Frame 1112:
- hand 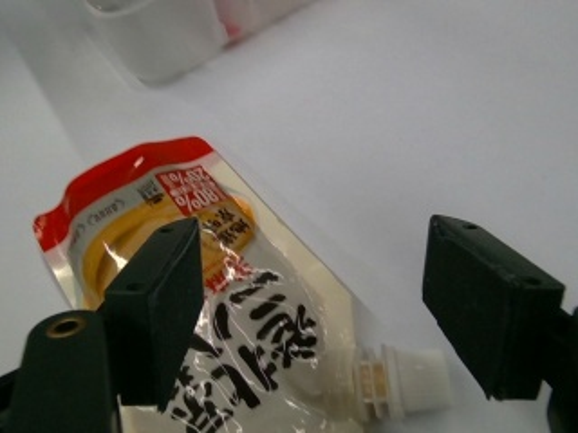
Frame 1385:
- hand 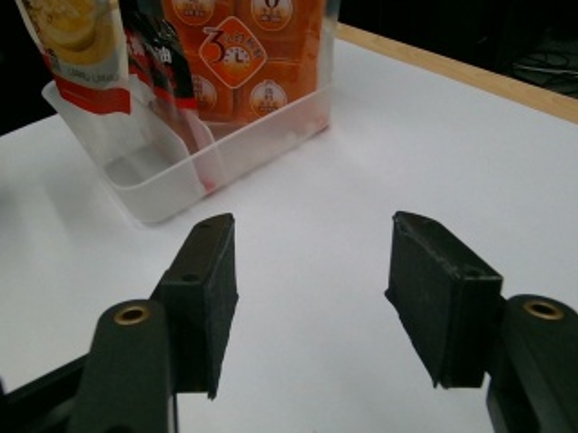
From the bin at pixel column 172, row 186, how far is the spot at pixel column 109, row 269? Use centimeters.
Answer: roughly 8.2 centimetres
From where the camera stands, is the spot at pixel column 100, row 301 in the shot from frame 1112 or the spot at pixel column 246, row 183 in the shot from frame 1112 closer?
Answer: the spot at pixel column 100, row 301 in the shot from frame 1112
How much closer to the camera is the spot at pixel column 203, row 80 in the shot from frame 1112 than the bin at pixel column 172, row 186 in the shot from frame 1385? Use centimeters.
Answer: 7.2 centimetres
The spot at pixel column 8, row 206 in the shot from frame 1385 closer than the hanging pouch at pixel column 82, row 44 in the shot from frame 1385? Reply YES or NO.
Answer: NO
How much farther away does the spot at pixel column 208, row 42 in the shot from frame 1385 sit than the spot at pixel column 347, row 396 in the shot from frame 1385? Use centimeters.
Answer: roughly 13.1 centimetres
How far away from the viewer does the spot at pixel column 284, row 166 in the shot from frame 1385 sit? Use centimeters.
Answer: roughly 36.7 centimetres
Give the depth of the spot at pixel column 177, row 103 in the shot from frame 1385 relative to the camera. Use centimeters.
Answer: roughly 29.7 centimetres
